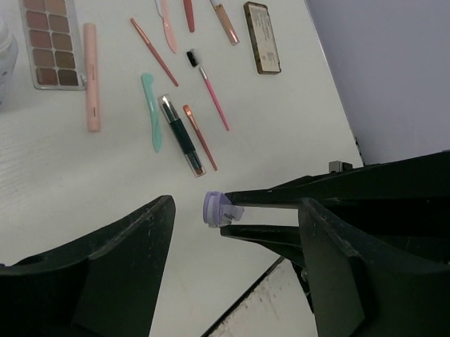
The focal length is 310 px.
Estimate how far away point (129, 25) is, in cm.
40.7
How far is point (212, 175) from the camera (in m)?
0.465
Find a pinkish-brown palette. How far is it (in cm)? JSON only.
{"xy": [50, 30], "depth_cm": 34.3}
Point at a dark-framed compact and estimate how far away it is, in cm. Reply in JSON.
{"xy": [262, 25], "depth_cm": 56.3}
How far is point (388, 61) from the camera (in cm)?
67.8
